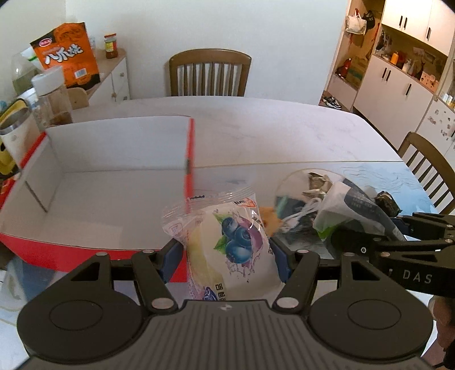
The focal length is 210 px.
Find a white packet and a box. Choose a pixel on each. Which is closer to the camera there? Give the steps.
White packet: pixel (220, 230), depth ≈ 12.5 cm
Box: pixel (95, 185), depth ≈ 33.1 cm
Compare the depths: 12.5 < 33.1
Answer: white packet
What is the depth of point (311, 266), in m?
0.082
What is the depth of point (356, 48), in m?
2.011
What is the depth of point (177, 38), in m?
0.897
